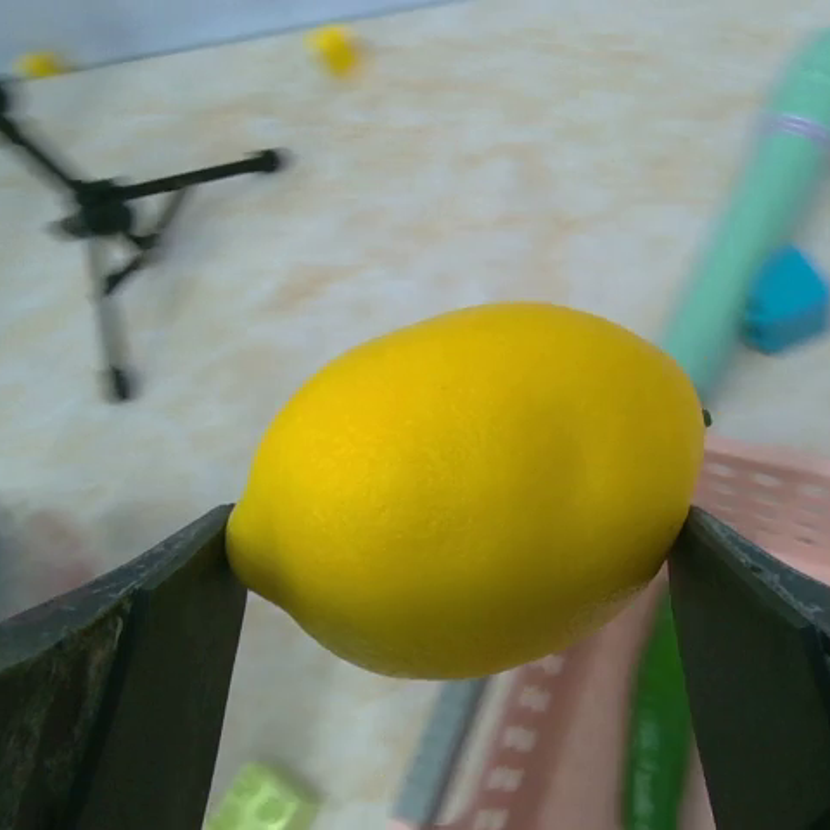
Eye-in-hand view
Quick check: the yellow lemon at (x=467, y=485) wider than 8 centimetres?
No.

How much distance separates the camera from the yellow lemon at (x=467, y=485) (centimeters)?
10.6 centimetres.

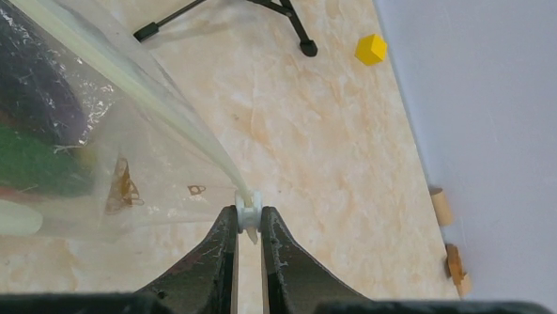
Quick check: the yellow cube at (x=370, y=49) wider than 2 centimetres?
Yes.

How much distance separates the camera from the yellow cube at (x=370, y=49) (centimeters)?
48.5 centimetres.

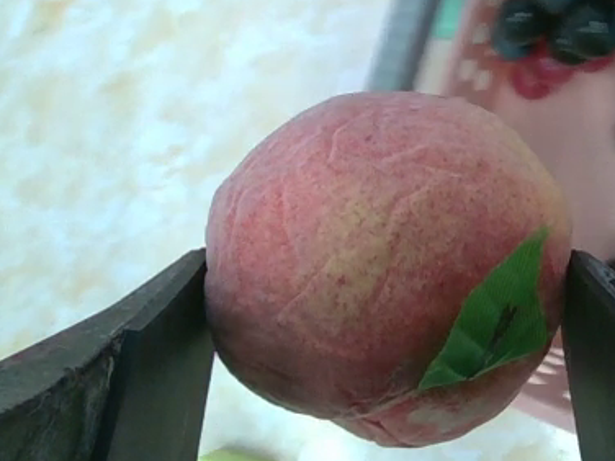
Quick check: the reddish peach at (x=365, y=246) wider than 3 centimetres?
Yes.

How much distance separates the camera from the reddish peach at (x=365, y=246) (centimeters)?
11.6 centimetres.

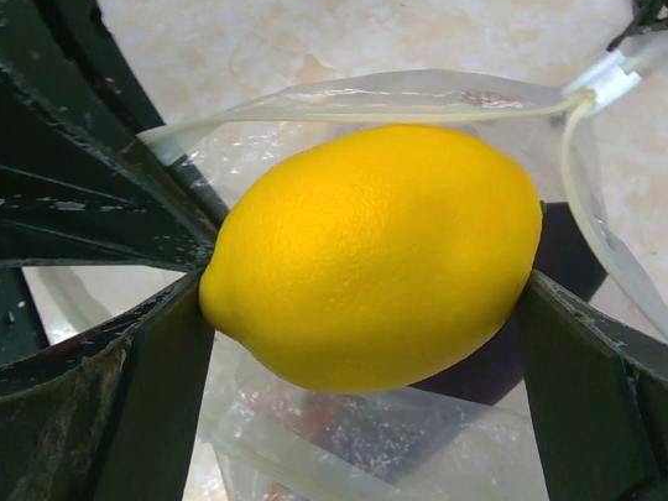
How much distance separates the camera from the yellow lemon at (x=371, y=254) (centimeters)?
11.3 centimetres.

